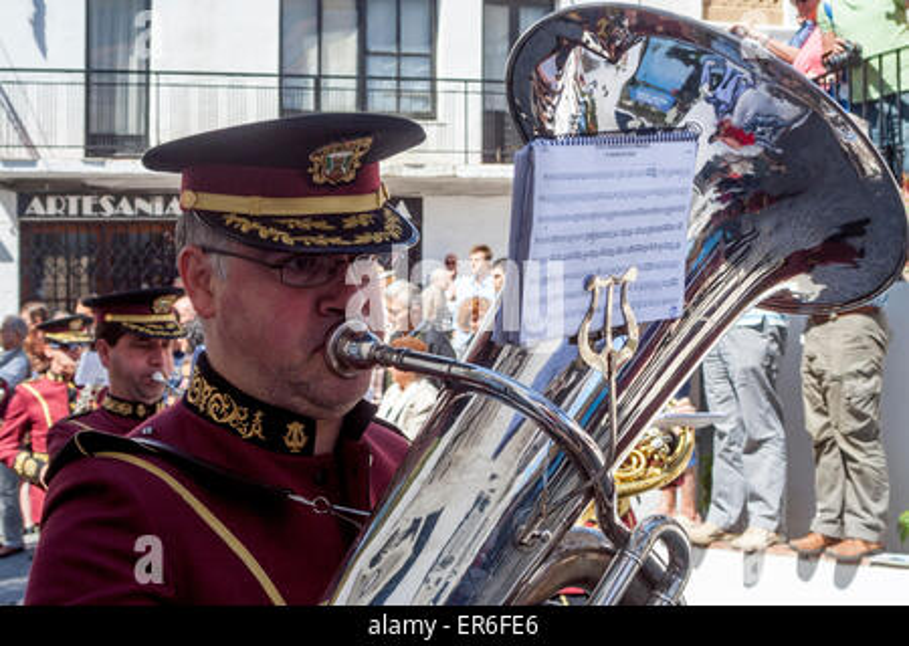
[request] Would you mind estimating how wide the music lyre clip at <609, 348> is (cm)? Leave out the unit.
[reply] 5.1
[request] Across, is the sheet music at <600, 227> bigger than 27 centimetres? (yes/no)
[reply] No
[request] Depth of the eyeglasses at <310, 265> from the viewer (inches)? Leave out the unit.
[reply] 63.8
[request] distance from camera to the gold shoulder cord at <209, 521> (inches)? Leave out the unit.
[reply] 62.2
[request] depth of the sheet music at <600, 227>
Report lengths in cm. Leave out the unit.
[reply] 141.5
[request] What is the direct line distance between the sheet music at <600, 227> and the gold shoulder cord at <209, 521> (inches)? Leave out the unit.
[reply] 18.0
